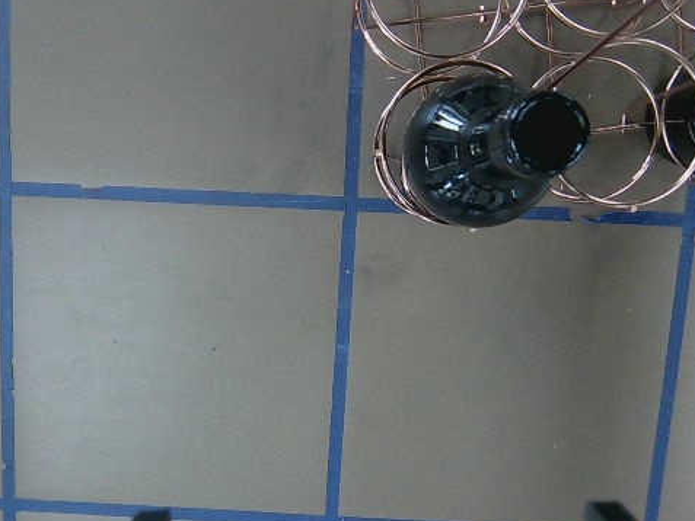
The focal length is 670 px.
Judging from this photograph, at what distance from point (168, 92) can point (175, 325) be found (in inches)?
6.45

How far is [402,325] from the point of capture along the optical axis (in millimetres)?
483

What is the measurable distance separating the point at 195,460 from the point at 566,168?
377 mm

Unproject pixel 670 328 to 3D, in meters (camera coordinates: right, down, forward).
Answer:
(0.230, 0.048, 0.485)

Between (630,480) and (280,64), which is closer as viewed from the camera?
(280,64)

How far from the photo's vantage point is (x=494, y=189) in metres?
0.294

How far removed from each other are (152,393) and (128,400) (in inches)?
0.72

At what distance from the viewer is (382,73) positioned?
46.1 centimetres

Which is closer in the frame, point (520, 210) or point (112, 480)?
point (520, 210)

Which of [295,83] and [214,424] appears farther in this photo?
[214,424]

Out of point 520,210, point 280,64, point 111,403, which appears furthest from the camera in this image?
point 111,403

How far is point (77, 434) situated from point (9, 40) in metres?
0.284

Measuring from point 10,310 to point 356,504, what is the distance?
29.0cm

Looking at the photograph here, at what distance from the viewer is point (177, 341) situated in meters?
0.484

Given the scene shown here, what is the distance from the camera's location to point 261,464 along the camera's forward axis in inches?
19.54

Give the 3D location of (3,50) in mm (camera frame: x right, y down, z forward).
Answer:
(-236, -144, 456)

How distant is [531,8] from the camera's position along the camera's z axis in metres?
0.456

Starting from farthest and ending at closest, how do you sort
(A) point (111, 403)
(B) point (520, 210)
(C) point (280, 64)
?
(A) point (111, 403)
(C) point (280, 64)
(B) point (520, 210)

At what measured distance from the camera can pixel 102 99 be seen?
461 millimetres

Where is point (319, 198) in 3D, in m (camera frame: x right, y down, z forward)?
(-0.019, -0.043, 0.471)

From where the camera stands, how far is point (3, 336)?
0.482m

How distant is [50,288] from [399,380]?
26.0cm

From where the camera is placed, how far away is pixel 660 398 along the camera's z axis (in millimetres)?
492
